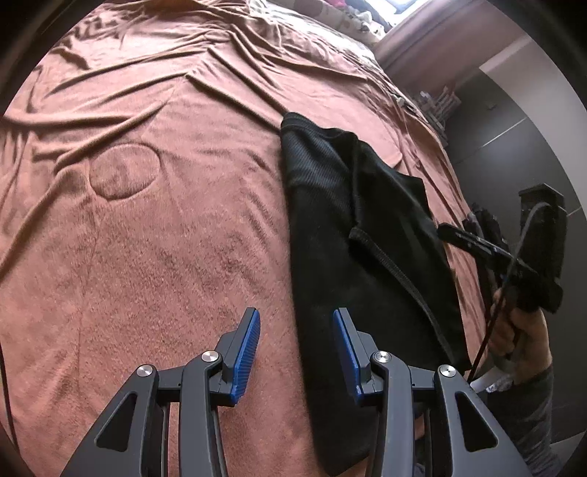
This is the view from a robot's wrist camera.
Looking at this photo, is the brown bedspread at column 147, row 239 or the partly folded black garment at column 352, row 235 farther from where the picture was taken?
the partly folded black garment
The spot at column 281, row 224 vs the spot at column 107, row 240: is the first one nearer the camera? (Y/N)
N
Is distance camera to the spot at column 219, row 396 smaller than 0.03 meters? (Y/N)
N
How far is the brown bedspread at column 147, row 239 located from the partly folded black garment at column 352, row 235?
0.139 meters
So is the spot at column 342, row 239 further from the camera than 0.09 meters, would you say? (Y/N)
Y
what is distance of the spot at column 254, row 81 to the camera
0.212 meters
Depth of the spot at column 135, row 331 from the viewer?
0.087 meters
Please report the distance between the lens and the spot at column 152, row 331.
0.092 meters
